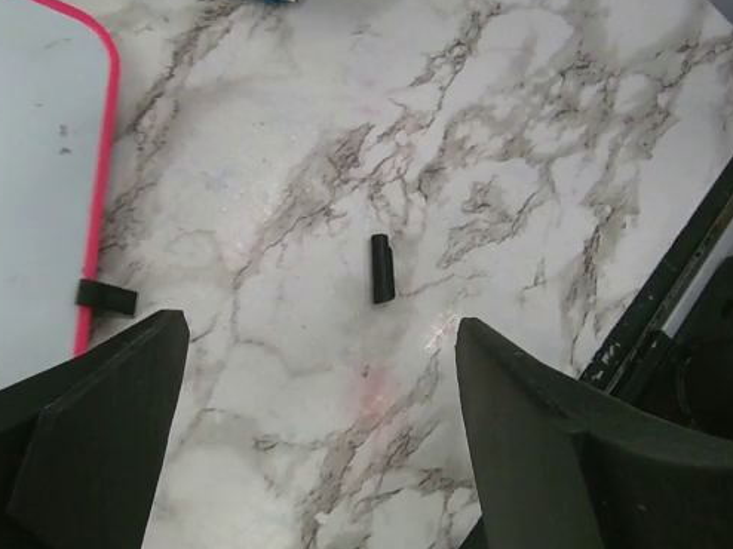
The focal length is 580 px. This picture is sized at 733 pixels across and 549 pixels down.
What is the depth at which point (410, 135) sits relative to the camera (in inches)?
14.81

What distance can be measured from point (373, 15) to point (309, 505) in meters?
0.309

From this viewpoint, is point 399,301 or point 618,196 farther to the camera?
point 618,196

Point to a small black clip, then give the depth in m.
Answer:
[106,296], 0.279 m

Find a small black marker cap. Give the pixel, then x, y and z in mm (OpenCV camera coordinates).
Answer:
(382, 269), at (9, -3, 347)

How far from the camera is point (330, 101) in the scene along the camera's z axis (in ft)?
1.197

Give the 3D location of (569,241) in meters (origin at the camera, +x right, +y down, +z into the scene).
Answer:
(0.135, -0.023, 0.394)

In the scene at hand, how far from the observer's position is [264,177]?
344mm

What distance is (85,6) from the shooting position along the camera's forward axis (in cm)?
33.2

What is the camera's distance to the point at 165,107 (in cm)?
33.5

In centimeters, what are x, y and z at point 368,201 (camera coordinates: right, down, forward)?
(0.1, -4.6, 36.0)

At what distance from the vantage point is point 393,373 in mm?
345

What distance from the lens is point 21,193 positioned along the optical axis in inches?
10.26

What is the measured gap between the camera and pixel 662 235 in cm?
41.7

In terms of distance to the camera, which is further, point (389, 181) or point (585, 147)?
point (585, 147)

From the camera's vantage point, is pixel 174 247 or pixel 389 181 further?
pixel 389 181

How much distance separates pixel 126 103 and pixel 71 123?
55 millimetres

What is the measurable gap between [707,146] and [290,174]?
12.56 inches

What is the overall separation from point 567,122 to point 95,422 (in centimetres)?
39.0
